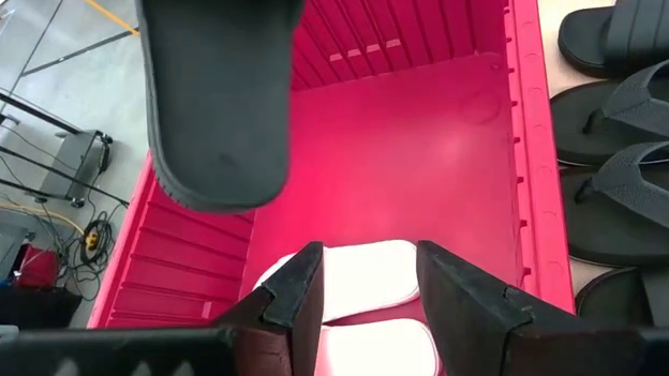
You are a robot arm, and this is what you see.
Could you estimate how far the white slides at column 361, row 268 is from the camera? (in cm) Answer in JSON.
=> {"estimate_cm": 43}
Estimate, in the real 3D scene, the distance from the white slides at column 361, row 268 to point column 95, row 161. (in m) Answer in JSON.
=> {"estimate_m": 2.78}
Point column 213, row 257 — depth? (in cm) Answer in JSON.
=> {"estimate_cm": 49}
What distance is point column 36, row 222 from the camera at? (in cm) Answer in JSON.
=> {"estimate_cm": 237}
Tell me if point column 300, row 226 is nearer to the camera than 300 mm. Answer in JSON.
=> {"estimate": false}
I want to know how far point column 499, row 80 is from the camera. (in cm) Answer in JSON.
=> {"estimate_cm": 48}
